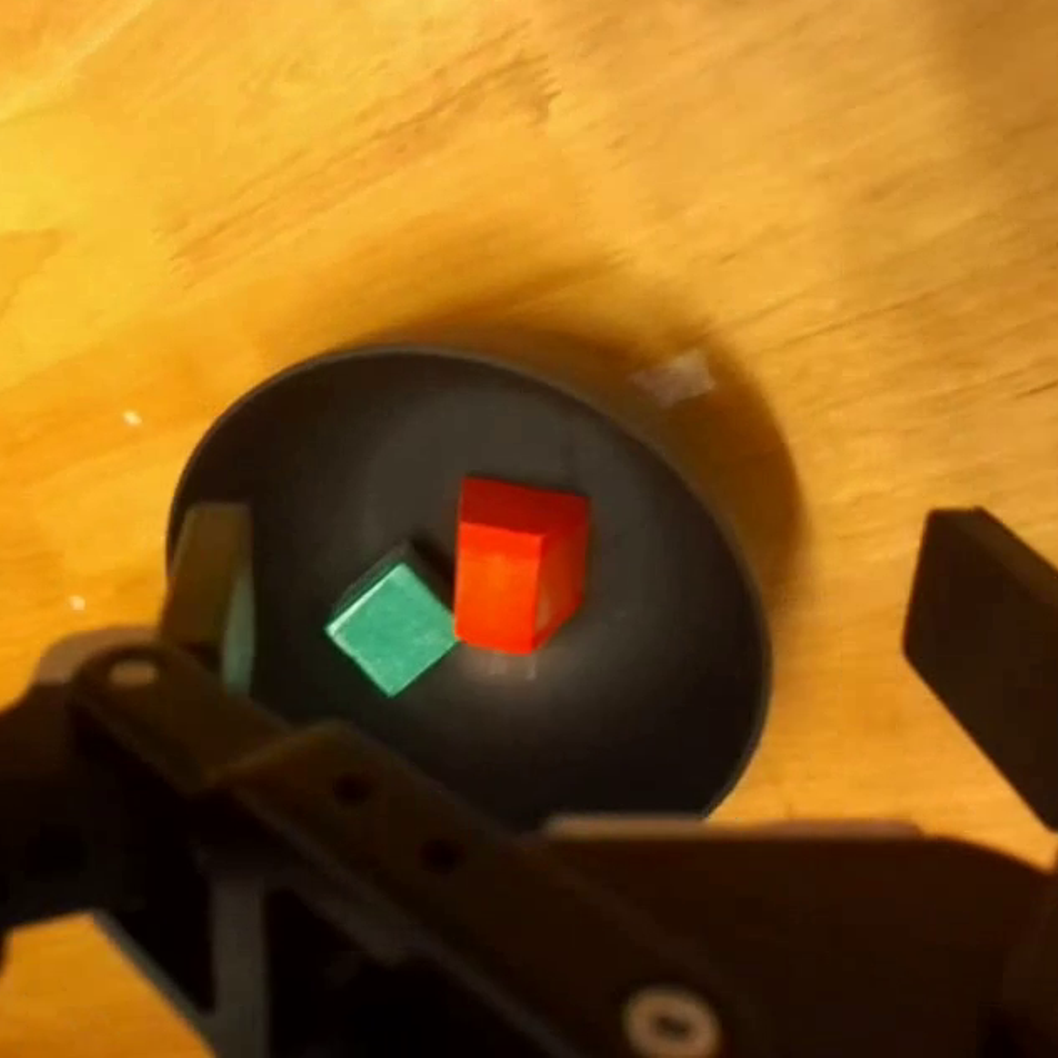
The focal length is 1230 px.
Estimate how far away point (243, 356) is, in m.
0.393
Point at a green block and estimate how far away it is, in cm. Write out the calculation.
Location: (386, 629)
Opposite edges: (357, 583), (435, 661)
Span in pixels = sqrt((435 - 357)^2 + (661 - 583)^2) = 110 px
Physical span: about 3.6 cm
Depth = focal length * physical span / span in pixels = 1230 * 3.6 / 110 = 40.3 cm
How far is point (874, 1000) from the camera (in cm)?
8.1
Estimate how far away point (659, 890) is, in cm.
9.0
